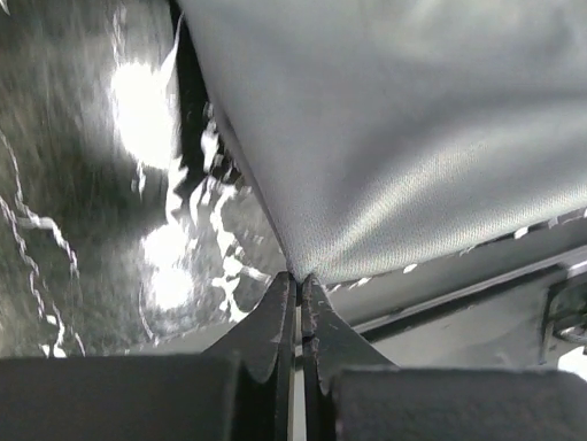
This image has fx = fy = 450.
distance from camera to the spot at pixel (208,237) (centimeters)? Just the number.
Answer: 20.9
Who is nearer to the camera, the spot at pixel (549,241) or the spot at pixel (298,209)?
Answer: spot at pixel (298,209)
camera to the spot at pixel (360,230) distance pls
Measure in centimeters. Just the number.
Answer: 15.7
How far away does the spot at pixel (377,183) sit from the point where this was shot (centimeters)? Just the number.
Answer: 16.4
